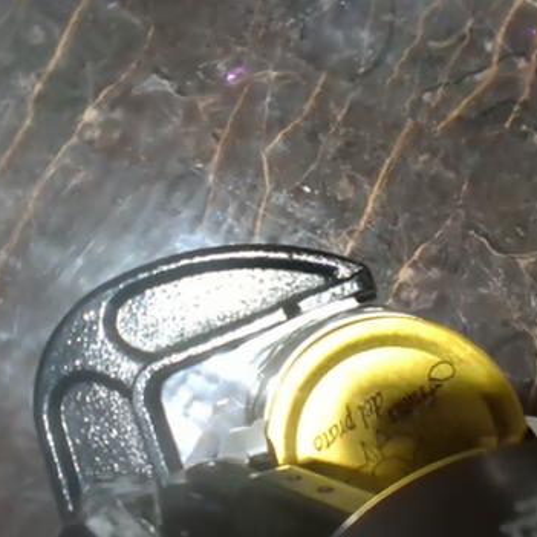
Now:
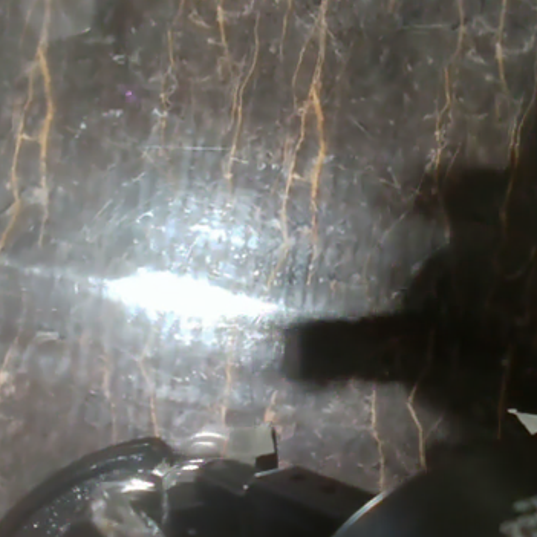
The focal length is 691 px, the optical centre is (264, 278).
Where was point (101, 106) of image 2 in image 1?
out of view
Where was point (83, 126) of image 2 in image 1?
out of view
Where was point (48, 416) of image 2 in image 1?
[126, 180]
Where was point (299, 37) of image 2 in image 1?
out of view
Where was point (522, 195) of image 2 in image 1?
out of view
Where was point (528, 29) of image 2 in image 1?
out of view
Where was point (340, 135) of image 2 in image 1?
out of view
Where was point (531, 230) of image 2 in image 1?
out of view
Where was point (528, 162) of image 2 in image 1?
out of view
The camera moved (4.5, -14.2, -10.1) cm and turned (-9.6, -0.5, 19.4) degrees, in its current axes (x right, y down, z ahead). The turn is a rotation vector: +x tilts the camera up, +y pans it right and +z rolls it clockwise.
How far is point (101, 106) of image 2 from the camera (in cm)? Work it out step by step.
In image 1: out of view, so can't triangulate
Estimated depth: about 37.2 cm
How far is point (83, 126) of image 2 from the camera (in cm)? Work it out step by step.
In image 1: out of view, so can't triangulate
Estimated depth: about 37.3 cm
